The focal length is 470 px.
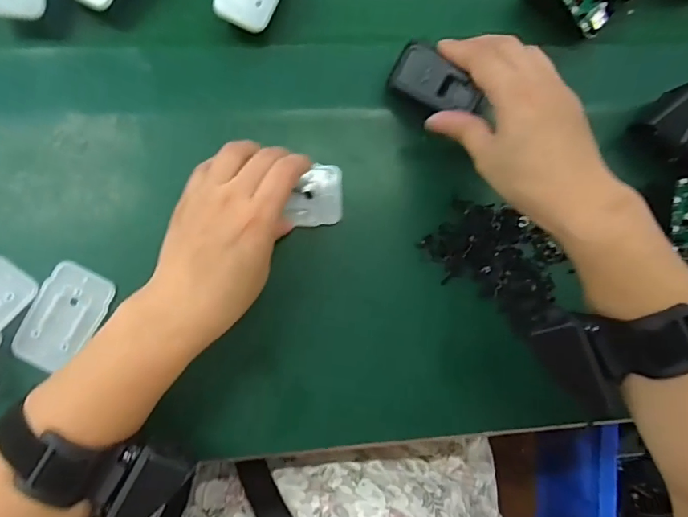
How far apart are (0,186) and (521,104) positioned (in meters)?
0.340

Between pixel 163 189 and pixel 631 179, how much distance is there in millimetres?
362

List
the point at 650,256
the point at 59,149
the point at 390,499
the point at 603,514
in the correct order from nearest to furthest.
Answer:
the point at 650,256, the point at 59,149, the point at 390,499, the point at 603,514

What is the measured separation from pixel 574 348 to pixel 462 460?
7.25 inches

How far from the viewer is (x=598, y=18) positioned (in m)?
0.388

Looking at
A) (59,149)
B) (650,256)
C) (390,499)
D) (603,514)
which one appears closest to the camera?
(650,256)

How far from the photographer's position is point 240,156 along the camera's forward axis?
0.290m

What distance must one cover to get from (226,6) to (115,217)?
170 mm

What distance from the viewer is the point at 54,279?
0.998 ft

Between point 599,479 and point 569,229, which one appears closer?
point 569,229

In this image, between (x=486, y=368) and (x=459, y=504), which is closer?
(x=486, y=368)

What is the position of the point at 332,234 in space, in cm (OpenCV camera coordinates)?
(-0.9, -1.8, 34.8)

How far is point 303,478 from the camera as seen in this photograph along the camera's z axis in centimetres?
36.7

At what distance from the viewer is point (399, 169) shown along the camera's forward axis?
14.28 inches

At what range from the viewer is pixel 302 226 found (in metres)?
0.344

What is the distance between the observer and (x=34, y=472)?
227 millimetres

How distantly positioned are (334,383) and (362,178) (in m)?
0.151

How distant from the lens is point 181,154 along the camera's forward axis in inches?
13.23

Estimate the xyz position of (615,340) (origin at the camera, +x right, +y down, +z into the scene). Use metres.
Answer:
(0.156, 0.048, 0.289)

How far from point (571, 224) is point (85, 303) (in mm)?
309

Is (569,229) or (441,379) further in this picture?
(441,379)

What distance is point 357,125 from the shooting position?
1.171 ft

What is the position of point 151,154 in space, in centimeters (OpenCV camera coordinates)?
(-14.0, -7.5, 33.2)
